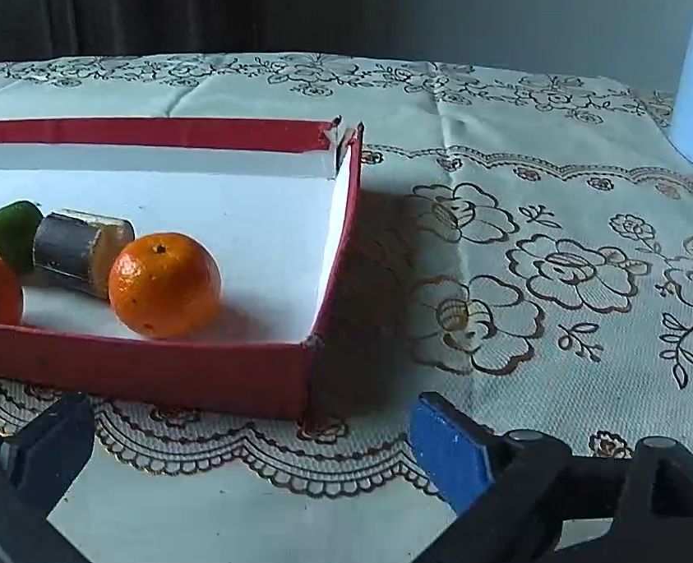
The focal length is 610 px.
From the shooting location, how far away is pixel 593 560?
6.0cm

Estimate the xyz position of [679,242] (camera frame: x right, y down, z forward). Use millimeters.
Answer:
(193, -20, 317)

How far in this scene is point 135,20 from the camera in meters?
0.96

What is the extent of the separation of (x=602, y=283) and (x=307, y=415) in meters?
0.16

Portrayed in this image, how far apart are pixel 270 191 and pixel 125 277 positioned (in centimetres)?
13.1

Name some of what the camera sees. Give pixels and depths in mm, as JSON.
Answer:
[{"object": "cut green fruit", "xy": [5, 226], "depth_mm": 240}, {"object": "red box", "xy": [62, 357], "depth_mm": 186}]

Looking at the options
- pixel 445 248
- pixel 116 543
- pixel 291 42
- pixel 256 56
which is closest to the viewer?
pixel 116 543

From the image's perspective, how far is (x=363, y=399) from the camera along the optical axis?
0.21 metres

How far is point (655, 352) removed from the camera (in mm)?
239

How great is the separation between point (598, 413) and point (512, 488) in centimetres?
14.9

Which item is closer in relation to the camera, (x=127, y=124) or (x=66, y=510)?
(x=66, y=510)

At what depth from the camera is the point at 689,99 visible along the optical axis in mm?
424

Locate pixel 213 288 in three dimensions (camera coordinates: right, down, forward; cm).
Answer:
(-4.9, 0.3, 22.5)

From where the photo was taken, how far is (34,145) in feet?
1.10

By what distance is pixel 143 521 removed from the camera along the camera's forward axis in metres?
0.16

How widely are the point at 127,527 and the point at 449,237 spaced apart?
0.677 ft

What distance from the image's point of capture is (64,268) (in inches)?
9.06
